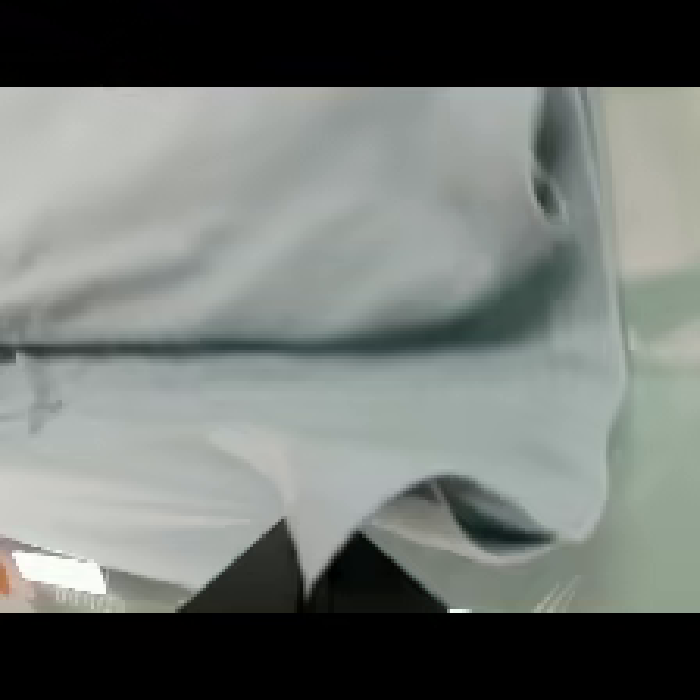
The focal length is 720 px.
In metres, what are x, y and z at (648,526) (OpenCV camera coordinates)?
(0.106, 0.042, 0.220)

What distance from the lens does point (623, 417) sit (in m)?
0.214

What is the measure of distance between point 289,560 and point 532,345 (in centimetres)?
11.7

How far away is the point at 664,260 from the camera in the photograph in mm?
191

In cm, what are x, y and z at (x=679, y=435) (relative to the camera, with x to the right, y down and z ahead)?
(10.7, 1.3, 20.5)

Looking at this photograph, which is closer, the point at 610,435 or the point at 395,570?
the point at 395,570

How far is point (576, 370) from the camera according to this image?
0.723ft

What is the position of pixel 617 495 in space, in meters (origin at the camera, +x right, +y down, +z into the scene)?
(0.098, 0.033, 0.224)

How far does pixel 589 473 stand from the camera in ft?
0.750

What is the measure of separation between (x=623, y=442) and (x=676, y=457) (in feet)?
0.048

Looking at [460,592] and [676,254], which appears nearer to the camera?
[676,254]

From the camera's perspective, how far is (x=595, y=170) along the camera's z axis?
194 millimetres

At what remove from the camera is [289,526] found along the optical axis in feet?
0.582

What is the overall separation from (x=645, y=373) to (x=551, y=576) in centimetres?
8.3

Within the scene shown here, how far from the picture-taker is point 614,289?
20.3cm

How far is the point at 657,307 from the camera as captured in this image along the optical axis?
196 millimetres

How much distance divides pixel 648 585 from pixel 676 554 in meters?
0.016

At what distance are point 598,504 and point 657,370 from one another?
50 millimetres

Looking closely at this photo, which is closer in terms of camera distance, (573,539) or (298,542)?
(298,542)

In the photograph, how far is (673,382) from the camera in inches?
7.91
